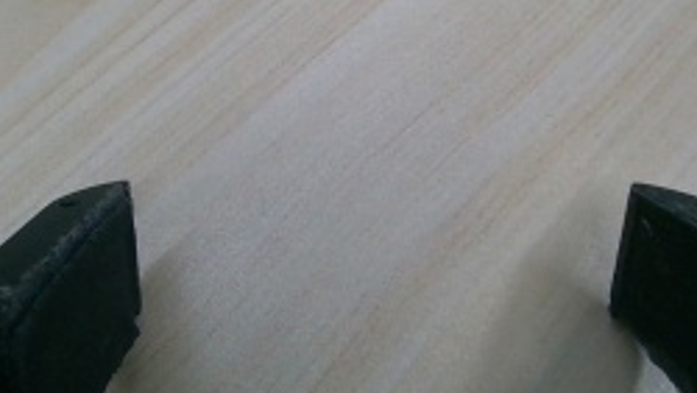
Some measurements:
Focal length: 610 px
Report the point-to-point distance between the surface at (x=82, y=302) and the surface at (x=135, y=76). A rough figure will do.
3 inches
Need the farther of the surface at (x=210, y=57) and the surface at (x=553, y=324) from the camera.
the surface at (x=210, y=57)
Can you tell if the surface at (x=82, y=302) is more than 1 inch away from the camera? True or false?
true
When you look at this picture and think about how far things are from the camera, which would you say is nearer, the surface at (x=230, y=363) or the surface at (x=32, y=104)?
the surface at (x=230, y=363)
